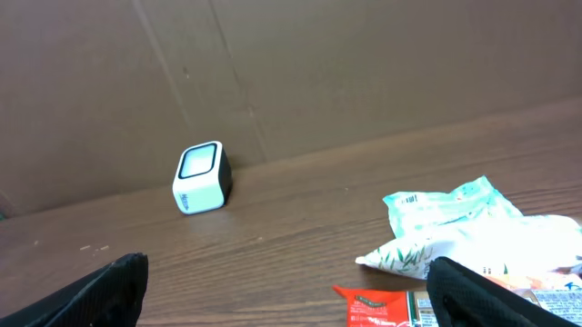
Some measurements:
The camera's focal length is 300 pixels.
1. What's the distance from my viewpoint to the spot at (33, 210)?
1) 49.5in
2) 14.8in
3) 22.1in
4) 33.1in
4) 33.1in
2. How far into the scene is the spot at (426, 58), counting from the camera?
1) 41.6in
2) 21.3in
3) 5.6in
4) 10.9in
2) 21.3in
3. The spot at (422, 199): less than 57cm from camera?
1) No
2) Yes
2) Yes
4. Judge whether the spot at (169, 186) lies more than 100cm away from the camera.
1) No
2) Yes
1) No
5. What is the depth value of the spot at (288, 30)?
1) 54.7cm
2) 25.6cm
1) 54.7cm
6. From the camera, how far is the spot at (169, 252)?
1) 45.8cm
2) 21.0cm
1) 45.8cm
